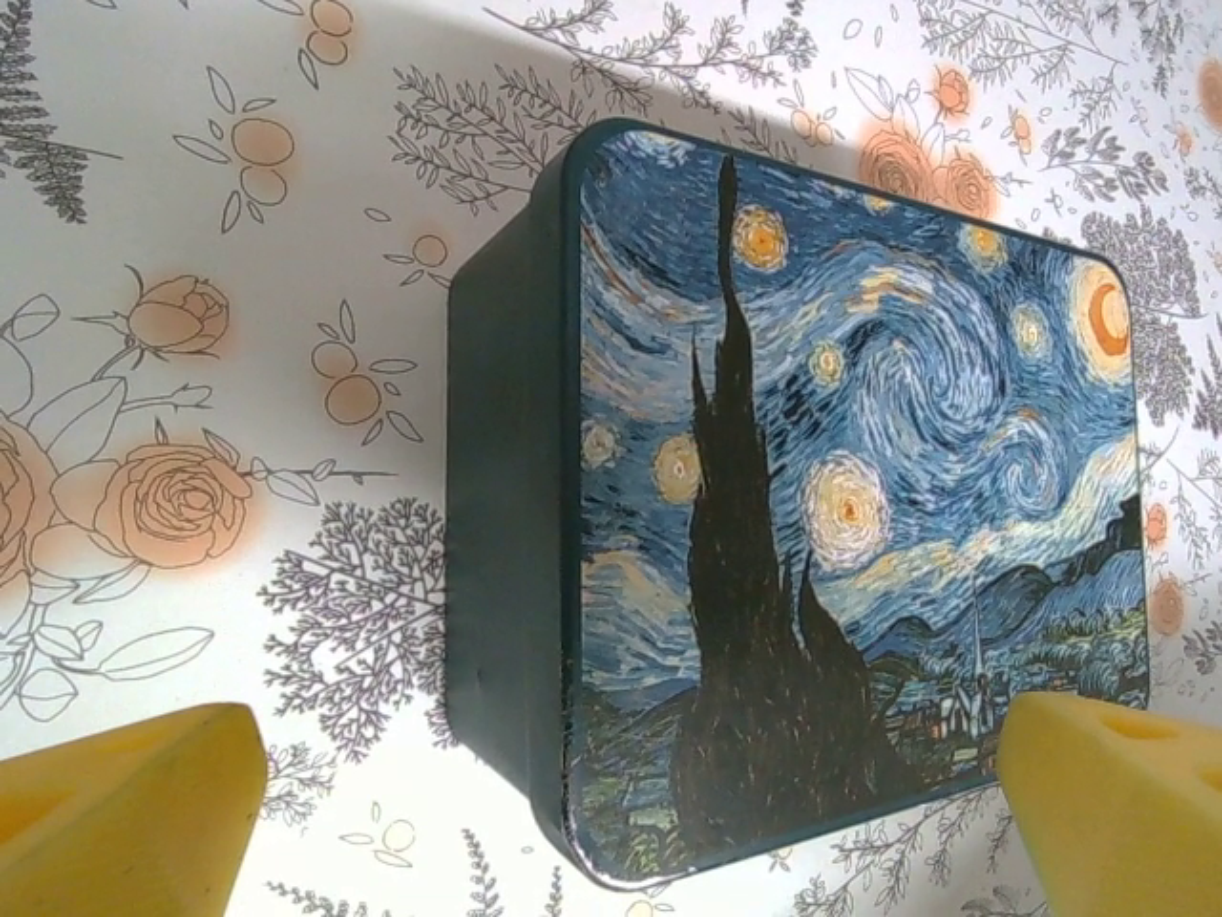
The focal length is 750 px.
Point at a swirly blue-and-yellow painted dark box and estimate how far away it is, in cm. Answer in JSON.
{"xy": [839, 478], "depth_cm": 14.5}
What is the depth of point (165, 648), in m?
0.152
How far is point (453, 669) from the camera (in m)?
0.172
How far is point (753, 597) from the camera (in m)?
0.133
